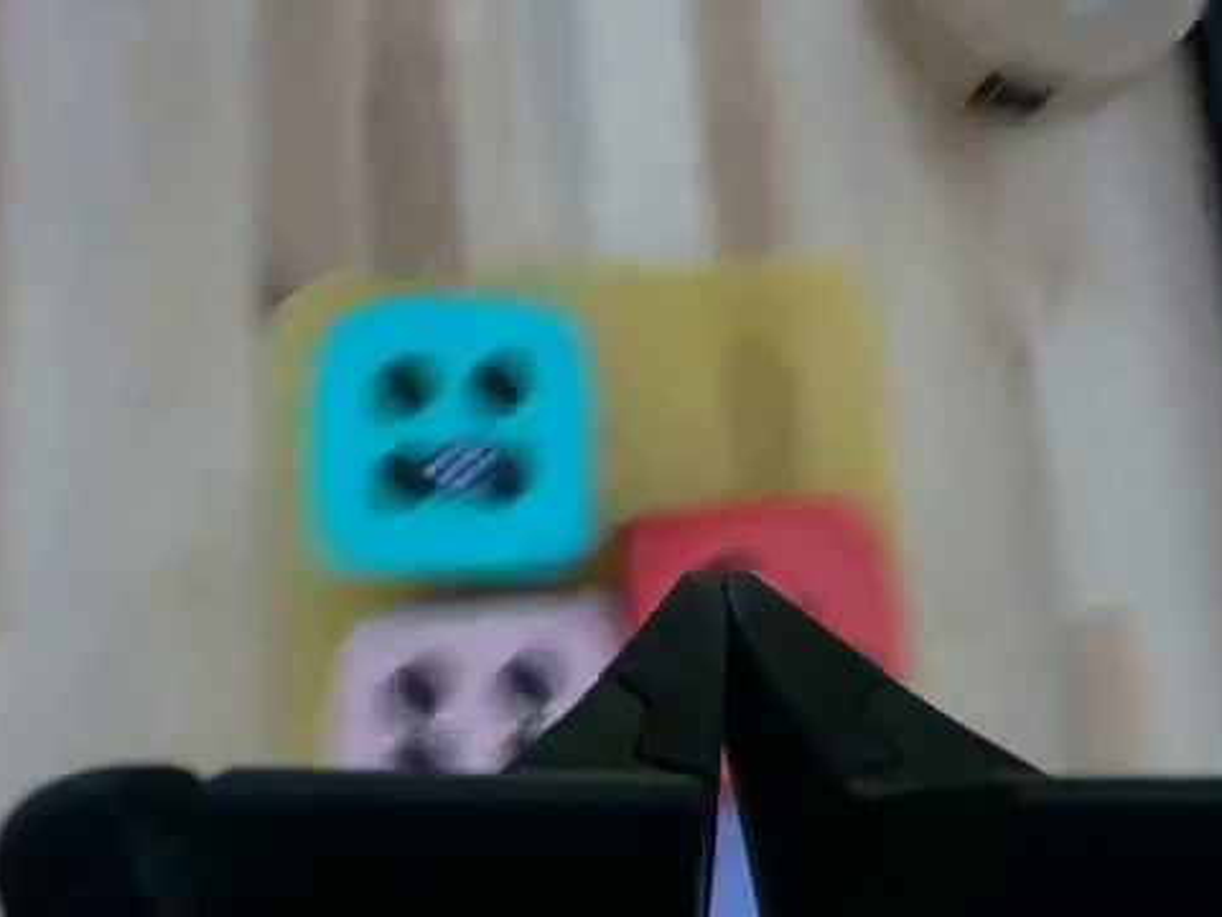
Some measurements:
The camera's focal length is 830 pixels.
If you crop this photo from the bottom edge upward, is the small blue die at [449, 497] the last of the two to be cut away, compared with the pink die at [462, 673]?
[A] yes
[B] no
[A]
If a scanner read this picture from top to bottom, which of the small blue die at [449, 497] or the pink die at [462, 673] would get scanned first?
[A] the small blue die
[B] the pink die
[A]
